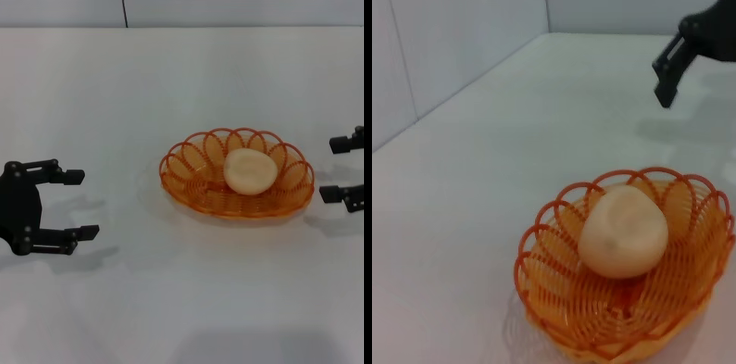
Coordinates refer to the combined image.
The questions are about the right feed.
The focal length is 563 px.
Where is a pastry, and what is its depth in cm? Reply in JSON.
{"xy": [624, 232], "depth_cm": 37.2}
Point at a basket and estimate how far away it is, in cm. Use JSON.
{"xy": [564, 289], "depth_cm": 36.4}
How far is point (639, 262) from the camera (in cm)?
36.6
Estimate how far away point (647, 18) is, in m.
0.934
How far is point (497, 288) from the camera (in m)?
0.397
